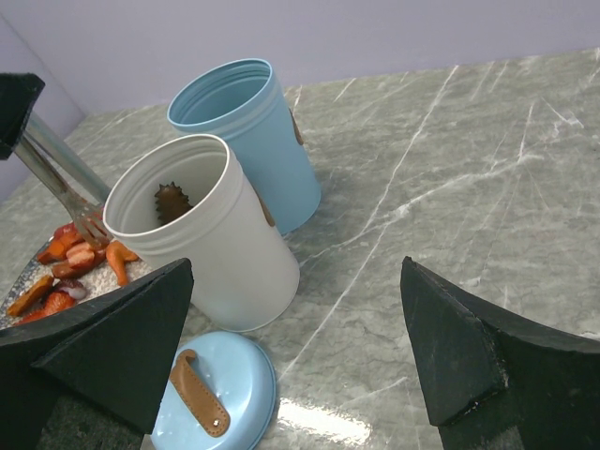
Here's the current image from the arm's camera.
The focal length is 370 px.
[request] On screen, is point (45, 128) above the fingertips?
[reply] Yes.
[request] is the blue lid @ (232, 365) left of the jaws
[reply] Yes.
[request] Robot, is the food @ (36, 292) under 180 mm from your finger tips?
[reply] No.
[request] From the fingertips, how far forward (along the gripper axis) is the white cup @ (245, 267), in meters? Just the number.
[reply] 0.079
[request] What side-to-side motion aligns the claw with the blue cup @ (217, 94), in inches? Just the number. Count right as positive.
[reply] -3.6
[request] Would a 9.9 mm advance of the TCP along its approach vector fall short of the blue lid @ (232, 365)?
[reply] Yes.
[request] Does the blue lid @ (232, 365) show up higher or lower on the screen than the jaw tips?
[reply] Lower.
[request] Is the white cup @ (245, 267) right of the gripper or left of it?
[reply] left
